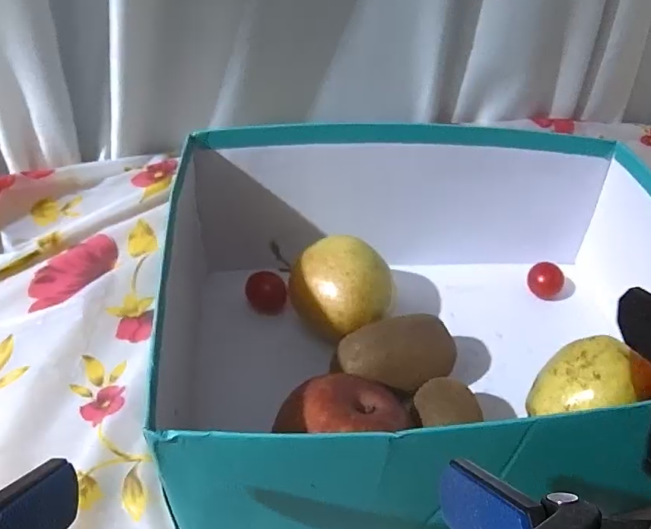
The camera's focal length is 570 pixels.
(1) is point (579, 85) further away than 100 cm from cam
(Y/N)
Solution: N
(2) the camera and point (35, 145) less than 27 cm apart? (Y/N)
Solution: N
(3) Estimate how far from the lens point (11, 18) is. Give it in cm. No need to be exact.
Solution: 35 cm
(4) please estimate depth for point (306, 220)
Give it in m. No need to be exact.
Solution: 0.37 m
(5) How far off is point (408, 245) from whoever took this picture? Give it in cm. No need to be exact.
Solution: 39 cm
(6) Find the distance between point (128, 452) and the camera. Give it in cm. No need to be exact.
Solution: 27 cm
